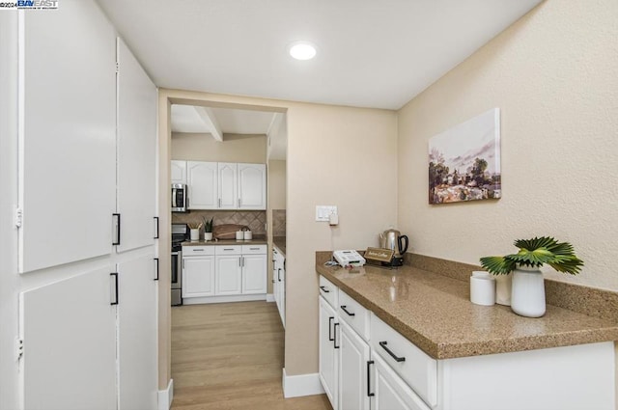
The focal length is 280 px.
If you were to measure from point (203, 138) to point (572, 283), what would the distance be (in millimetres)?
4572

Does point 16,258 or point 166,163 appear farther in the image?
point 166,163

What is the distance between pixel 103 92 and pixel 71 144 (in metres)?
0.35

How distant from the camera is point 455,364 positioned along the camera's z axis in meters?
0.83

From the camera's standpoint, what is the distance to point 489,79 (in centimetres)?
143

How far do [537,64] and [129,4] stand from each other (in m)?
1.75

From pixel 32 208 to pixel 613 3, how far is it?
195 cm

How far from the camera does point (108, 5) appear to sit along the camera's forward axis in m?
1.18

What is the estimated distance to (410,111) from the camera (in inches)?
84.6

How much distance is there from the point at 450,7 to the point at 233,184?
12.3 ft

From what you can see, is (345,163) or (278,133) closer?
(345,163)

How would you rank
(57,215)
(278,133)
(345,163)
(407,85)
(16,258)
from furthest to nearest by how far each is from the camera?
(278,133) > (345,163) > (407,85) > (57,215) > (16,258)

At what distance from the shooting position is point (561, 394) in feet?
2.99

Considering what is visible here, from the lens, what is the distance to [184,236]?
4.37m

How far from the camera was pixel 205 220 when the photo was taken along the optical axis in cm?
457

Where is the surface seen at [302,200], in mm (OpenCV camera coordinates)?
(-49, -37, 2162)

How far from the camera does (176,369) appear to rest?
93.4 inches

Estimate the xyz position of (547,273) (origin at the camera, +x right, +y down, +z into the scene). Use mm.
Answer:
(987, 283, 1150)

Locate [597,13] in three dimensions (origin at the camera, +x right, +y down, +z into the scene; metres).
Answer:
(1.02, -0.68, 0.99)

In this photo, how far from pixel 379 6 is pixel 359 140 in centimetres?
115

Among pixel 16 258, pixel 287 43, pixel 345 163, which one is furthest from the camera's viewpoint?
pixel 345 163

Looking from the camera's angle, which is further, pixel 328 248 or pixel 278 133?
pixel 278 133

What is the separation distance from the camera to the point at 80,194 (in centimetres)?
101
